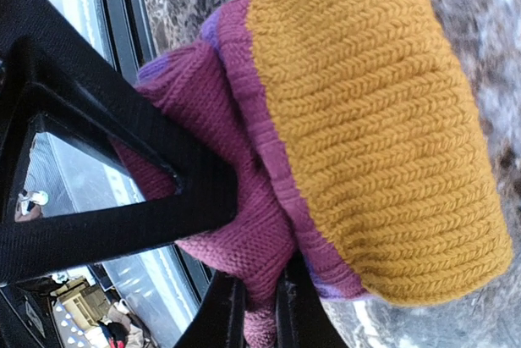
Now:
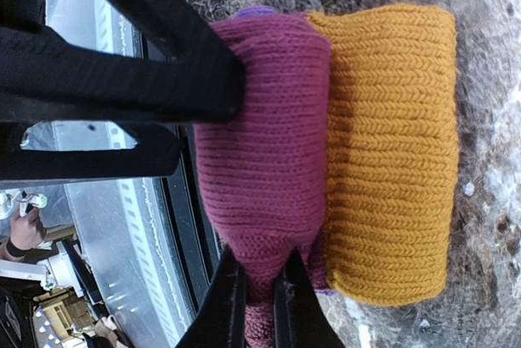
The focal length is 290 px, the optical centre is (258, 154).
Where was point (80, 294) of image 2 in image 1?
[92, 282]
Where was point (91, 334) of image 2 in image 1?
[106, 321]
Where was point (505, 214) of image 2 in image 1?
[507, 146]
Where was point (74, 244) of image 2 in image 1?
hidden
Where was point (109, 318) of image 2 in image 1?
[121, 302]
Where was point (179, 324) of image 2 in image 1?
[180, 300]
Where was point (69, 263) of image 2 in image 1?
hidden
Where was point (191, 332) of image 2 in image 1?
on the gripper
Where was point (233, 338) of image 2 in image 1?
on the gripper
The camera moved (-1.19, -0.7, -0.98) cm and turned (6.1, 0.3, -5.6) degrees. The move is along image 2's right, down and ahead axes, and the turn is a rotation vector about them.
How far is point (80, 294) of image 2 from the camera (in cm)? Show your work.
Same point in image 1: (92, 282)
Lens distortion: too large to triangulate
Depth by eye ≈ 69.9 cm
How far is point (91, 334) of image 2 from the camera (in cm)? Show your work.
Same point in image 1: (106, 321)
Lens distortion: too large to triangulate
Depth by eye ≈ 47.8 cm
